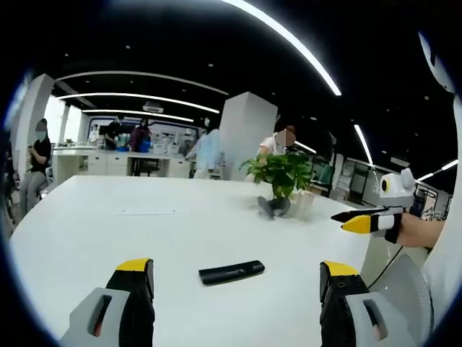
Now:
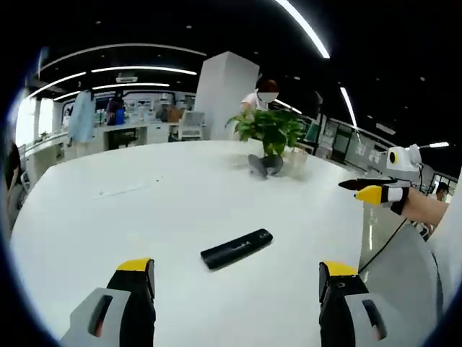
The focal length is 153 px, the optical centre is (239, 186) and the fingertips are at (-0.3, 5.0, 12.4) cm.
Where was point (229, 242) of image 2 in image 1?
[225, 266]
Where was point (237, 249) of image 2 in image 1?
[232, 274]
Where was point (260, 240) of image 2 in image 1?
[253, 269]
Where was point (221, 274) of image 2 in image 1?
[216, 292]
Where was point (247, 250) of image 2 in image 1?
[241, 275]
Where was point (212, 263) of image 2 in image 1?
[208, 281]
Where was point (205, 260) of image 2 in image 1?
[202, 278]
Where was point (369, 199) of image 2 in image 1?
[357, 229]
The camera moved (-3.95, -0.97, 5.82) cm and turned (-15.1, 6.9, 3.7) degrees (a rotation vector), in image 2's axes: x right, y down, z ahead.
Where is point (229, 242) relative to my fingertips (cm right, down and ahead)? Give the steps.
In image 1: (225, 266)
Lens distortion: too large to triangulate
Depth: about 27.1 cm
Right of the camera: about -1.8 cm
Down from the camera: about 10.3 cm
Offset = (right, down, depth) - fingertips = (-1.8, 10.3, 27.1) - (-0.3, 5.0, 12.4) = (-1.5, 5.3, 14.7) cm
Between the fingers? no
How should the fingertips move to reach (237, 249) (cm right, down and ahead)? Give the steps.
In image 1: (232, 274)
Lens distortion: too large to triangulate
Depth: about 25.7 cm
Right of the camera: about -0.2 cm
Down from the camera: about 11.2 cm
Offset = (right, down, depth) - fingertips = (-0.2, 11.2, 25.7) - (-0.3, 5.0, 12.4) = (0.1, 6.2, 13.3) cm
Between the fingers? no
